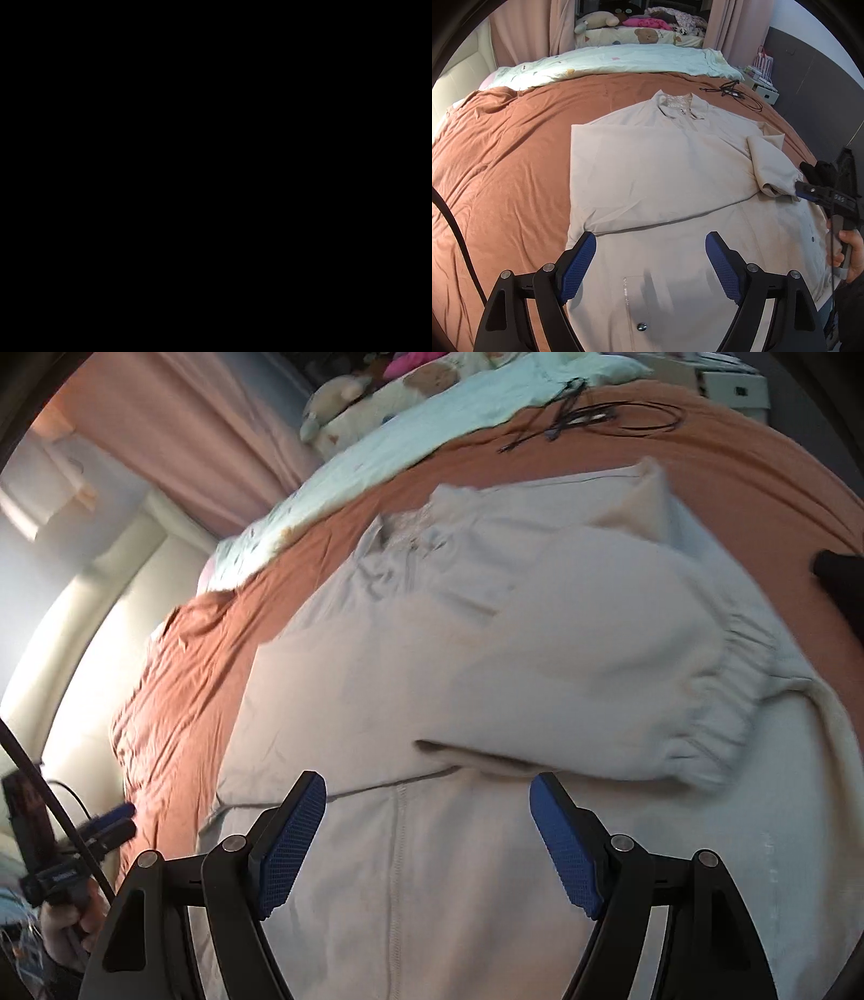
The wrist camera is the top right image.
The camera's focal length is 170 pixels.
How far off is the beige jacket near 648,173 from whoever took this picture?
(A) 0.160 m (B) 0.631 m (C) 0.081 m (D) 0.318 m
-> D
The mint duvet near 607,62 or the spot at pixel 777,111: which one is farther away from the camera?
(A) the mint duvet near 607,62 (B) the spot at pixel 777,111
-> B
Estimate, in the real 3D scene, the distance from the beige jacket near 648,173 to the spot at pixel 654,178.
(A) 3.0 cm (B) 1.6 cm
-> B
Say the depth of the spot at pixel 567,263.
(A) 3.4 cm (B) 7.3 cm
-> B
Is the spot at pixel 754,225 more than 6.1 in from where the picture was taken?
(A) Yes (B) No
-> A
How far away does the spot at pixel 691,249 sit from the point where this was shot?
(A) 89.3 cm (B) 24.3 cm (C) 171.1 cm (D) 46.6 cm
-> B
